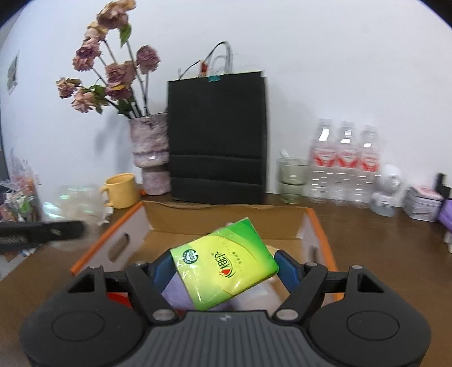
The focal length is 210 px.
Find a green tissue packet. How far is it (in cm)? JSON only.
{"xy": [223, 262], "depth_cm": 12.6}
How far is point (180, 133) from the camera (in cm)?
50.6
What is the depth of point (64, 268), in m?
0.312
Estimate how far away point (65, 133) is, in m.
0.801
